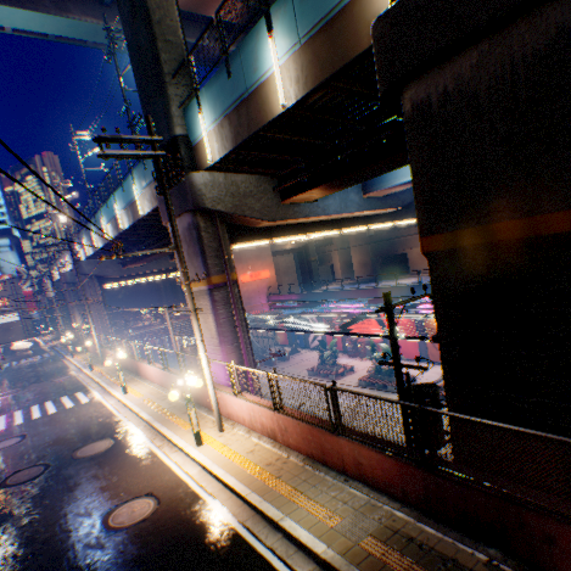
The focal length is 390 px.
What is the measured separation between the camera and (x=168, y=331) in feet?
170

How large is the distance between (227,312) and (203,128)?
7.31 meters

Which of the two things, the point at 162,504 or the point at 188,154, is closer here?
the point at 162,504

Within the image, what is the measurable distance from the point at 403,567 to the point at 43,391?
27087 millimetres

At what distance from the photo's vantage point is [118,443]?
14.0 metres

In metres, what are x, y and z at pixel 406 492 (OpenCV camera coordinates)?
(2.35, 4.05, 7.12)

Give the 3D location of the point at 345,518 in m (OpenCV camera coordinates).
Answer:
(1.17, 4.60, 7.19)

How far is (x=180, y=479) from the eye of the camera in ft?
34.4

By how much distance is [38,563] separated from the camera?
8070mm

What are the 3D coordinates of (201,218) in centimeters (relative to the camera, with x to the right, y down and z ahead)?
(-347, -270, 1683)

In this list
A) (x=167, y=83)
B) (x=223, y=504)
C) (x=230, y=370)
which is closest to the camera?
(x=223, y=504)

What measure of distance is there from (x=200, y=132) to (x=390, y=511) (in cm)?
1472

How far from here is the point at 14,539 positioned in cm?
915

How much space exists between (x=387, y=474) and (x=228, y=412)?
24.4ft

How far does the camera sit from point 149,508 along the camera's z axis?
933cm

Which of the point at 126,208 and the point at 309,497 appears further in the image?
the point at 126,208

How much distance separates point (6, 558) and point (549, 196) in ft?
42.5

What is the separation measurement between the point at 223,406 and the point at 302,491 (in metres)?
6.07

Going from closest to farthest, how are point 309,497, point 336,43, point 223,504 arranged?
point 309,497
point 223,504
point 336,43

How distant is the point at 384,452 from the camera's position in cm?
749

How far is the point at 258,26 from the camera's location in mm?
11995

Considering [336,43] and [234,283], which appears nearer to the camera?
[336,43]

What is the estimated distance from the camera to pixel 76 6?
93.2 feet
